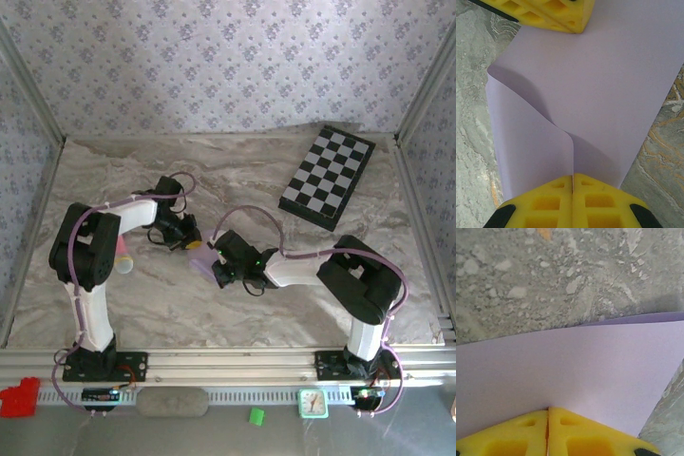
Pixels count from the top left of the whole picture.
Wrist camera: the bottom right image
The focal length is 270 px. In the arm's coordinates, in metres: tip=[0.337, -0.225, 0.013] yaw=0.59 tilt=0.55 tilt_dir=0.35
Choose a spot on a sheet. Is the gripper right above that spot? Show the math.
Sheet: pixel (558, 359)
Spot straight below the gripper: (544, 421)
Offset right in the picture ≈ 0.004 m
Offset up in the picture ≈ 0.029 m
Picture right, in the arm's axes = (cos(yaw), sin(yaw)) = (cos(0.59), sin(0.59)) = (0.831, 0.556)
Picture up, in the arm's axes = (-sin(yaw), cos(yaw)) = (-0.556, 0.831)
Move = offset right × picture right + offset up × picture up = 0.004 × (0.831, 0.556) + 0.029 × (-0.556, 0.831) = (-0.013, 0.026) m
Goal = tip + move = (0.337, -0.225) + (-0.013, 0.026) = (0.324, -0.199) m
Distance to move = √((-0.013)² + 0.026²) = 0.029 m
Lined up (within 0.02 m)? 0.029 ≥ 0.02, so no
